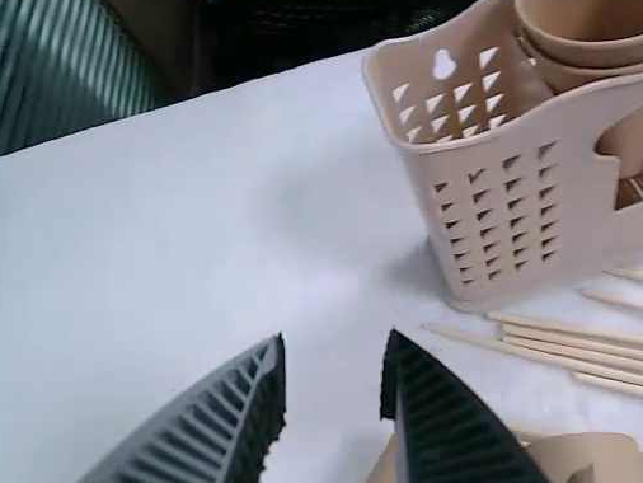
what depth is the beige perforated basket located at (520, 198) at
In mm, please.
272
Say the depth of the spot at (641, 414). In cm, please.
30.0
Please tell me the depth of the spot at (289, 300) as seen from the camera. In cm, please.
39.7
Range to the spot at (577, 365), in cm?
32.0
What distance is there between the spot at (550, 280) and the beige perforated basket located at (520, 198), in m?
0.091
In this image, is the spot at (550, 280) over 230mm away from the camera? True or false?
true
